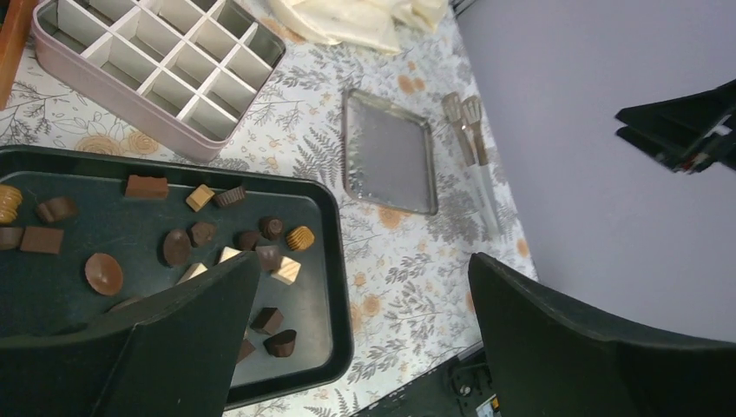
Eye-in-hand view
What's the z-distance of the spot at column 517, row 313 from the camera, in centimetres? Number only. 10.2
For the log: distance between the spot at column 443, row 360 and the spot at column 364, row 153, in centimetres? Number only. 33.6
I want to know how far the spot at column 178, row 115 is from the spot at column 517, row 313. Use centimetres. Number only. 36.5
